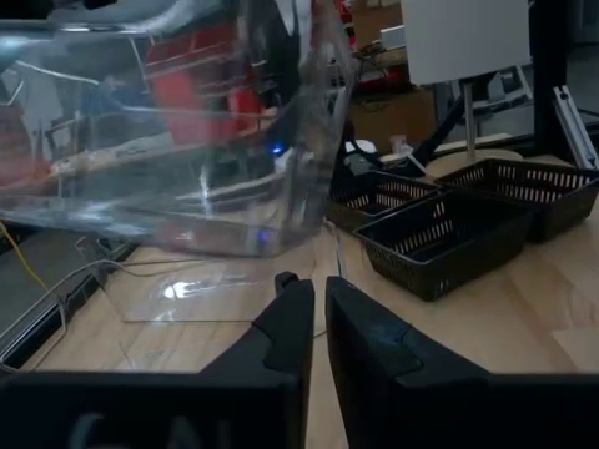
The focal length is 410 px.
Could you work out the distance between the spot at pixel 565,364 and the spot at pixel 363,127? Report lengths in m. About 2.212m
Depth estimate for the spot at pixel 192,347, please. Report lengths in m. About 0.410m
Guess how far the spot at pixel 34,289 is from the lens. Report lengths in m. About 2.900m
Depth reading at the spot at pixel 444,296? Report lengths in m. About 0.399m
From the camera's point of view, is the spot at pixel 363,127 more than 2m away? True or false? True
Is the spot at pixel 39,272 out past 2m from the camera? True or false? True
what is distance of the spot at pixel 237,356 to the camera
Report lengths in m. About 0.063m
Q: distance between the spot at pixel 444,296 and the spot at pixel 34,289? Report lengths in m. About 3.292m
